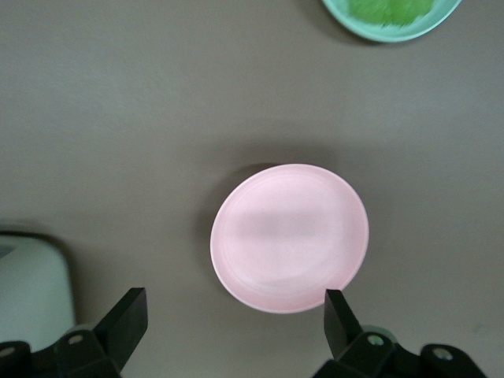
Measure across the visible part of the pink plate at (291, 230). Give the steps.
Physical size ≈ 20.0 cm
Edge pixels: (223, 285), (354, 191)
Size in pixels = √((354 - 223)² + (285 - 191)²) = 161 px
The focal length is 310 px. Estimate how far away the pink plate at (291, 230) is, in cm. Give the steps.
Depth = focal length · physical size / size in pixels = 310 · 20.0 / 161 = 38.5 cm
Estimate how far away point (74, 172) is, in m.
0.345
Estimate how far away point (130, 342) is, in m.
0.132
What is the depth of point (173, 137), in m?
0.353
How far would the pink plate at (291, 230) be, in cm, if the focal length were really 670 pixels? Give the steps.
Depth = focal length · physical size / size in pixels = 670 · 20.0 / 161 = 83.2 cm
